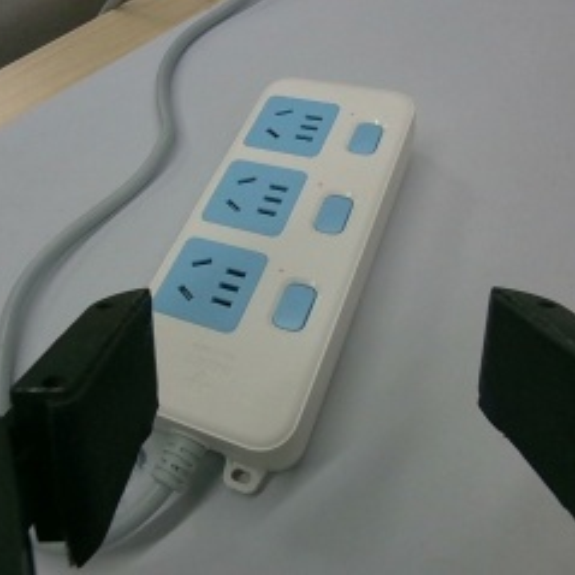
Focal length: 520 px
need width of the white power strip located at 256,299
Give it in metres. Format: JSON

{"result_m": 0.071}

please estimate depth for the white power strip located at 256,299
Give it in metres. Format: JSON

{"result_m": 0.183}

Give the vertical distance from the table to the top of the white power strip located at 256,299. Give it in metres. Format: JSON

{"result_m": 0.032}

